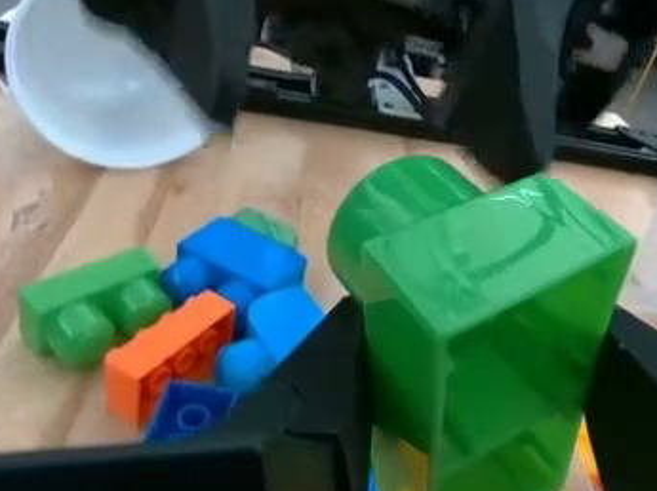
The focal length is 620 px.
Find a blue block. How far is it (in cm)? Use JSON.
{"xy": [233, 261], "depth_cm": 33.7}
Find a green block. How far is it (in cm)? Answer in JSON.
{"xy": [90, 305], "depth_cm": 29.3}
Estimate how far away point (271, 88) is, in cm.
58.1
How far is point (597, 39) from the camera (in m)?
0.189
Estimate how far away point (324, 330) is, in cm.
9.0
